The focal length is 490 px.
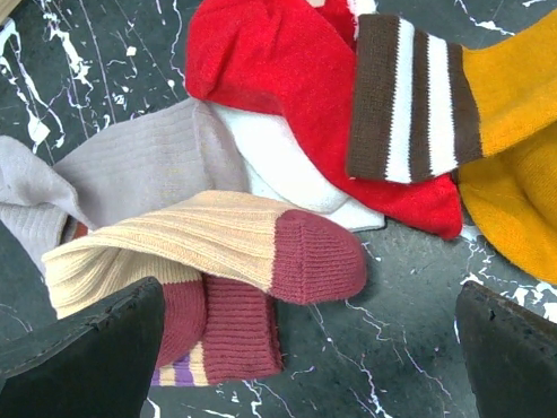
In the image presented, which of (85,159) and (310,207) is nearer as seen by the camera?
(310,207)

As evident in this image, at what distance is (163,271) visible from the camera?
252 mm

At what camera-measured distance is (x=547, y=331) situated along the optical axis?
9.4 centimetres

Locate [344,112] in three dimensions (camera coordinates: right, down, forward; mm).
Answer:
(30, -43, 219)

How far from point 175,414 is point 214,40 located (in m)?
0.196

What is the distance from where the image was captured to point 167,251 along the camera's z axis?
19.8 cm

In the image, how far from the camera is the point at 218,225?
0.680 feet

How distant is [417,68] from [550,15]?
2.71 inches

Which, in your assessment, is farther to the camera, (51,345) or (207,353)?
(207,353)

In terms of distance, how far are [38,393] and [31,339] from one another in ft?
0.056

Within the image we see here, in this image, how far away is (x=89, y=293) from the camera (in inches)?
9.39

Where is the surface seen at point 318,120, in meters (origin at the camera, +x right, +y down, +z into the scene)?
(0.018, -0.040, 0.220)

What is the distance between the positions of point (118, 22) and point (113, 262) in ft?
0.529

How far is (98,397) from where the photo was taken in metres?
0.106

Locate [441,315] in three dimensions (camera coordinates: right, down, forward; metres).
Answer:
(0.078, 0.051, 0.227)

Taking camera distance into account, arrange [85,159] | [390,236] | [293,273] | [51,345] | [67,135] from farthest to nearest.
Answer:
[67,135], [85,159], [390,236], [293,273], [51,345]

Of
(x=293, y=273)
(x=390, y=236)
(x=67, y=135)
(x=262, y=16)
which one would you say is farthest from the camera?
(x=67, y=135)

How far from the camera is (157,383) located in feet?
0.883

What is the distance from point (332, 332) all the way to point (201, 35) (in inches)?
6.15

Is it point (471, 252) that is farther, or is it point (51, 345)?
point (471, 252)

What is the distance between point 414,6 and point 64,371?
234 millimetres

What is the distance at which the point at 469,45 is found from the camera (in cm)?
23.8

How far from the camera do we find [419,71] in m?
0.213
